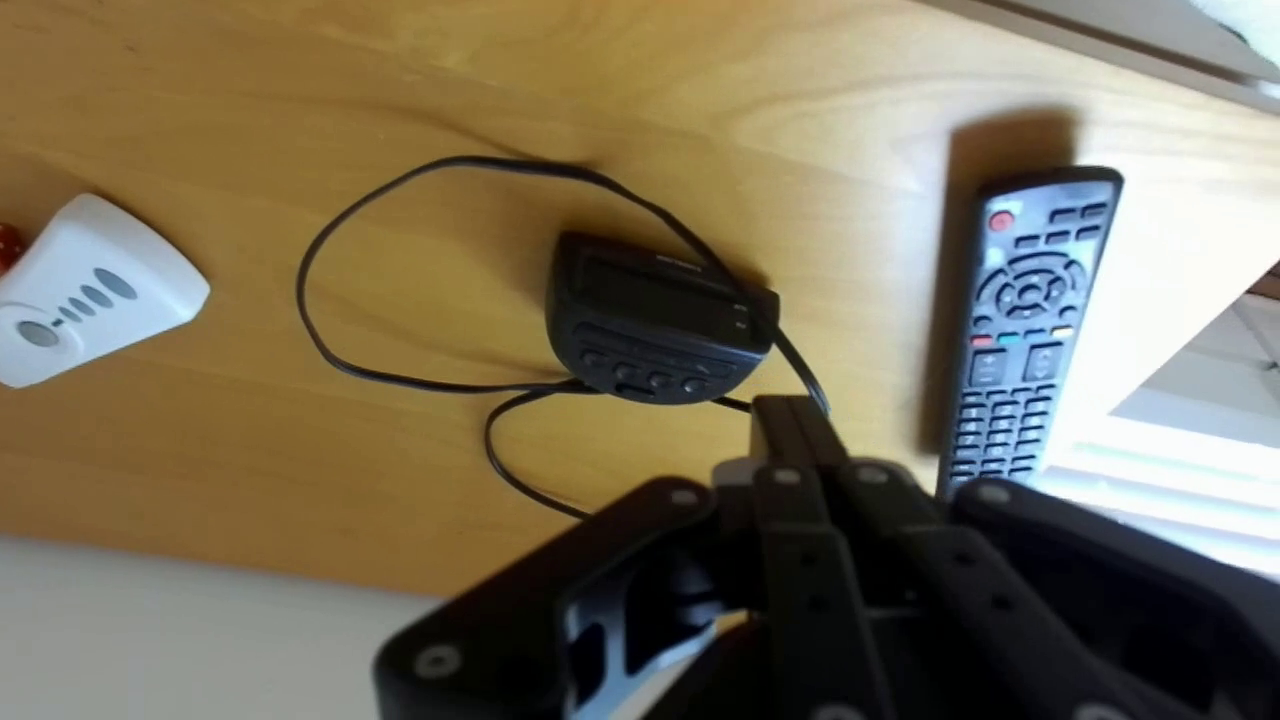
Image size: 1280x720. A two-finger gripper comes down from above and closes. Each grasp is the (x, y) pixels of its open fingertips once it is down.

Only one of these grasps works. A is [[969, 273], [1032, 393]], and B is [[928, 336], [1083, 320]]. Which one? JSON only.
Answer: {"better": "B", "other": "too_narrow"}

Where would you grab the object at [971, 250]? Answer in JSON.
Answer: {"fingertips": [[922, 342], [1086, 327]]}

